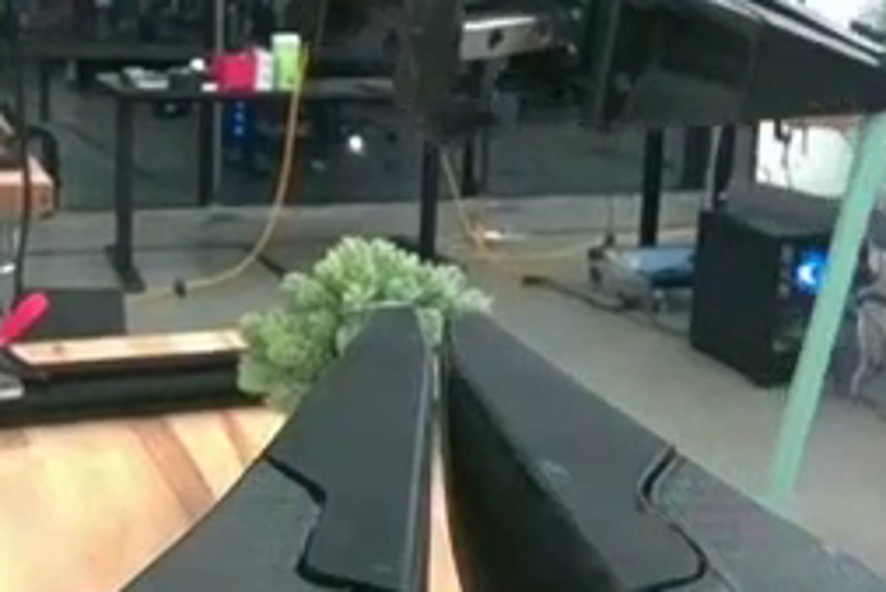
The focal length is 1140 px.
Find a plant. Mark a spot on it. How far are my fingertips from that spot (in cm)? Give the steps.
Where the fingertips would meet: at (461, 353), depth: about 10.9 cm
Plant: at (365, 278), depth: about 60.9 cm
Ahead = object depth - fingertip depth = 60.9 - 10.9 = 50.0 cm
Right of the fingertips: about -0.3 cm
Down from the fingertips: about 4.5 cm
Total distance = sqrt(ahead^2 + right^2 + down^2) = sqrt(50.0^2 + (-0.3)^2 + 4.5^2) = 50.2 cm
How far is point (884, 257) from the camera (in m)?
3.54
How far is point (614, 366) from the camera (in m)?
3.50
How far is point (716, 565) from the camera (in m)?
0.06
